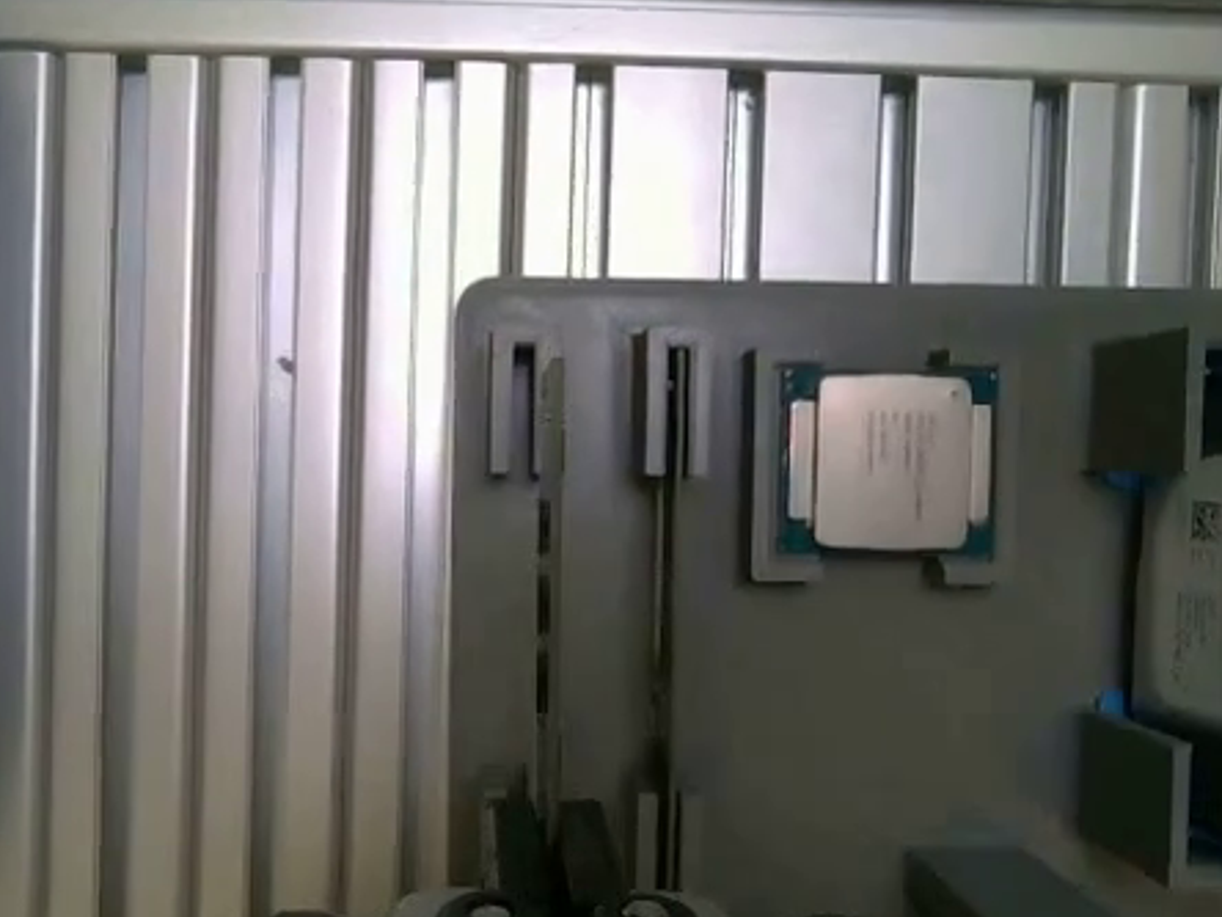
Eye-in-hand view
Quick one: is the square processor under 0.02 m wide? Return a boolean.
false
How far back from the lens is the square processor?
It's 0.259 m away.
